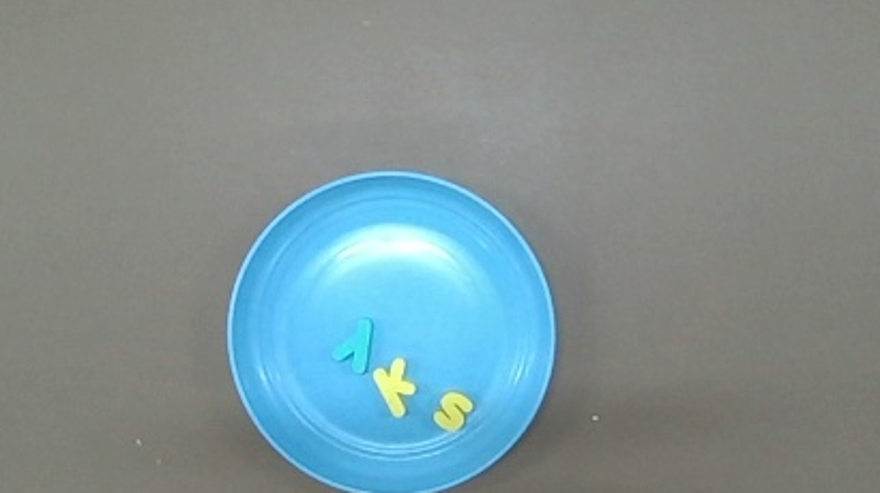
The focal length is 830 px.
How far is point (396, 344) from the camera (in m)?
0.519
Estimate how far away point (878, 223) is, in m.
0.505
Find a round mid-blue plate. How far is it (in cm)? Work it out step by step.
Location: (393, 329)
Edge pixels: (228, 334), (554, 334)
Apparent size = 554 - 228 = 326 px
Real size ≈ 19.7 cm
Distance from the camera = focal length × real size / apparent size = 830 × 19.7 / 326 = 50.2 cm
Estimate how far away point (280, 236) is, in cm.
50.5
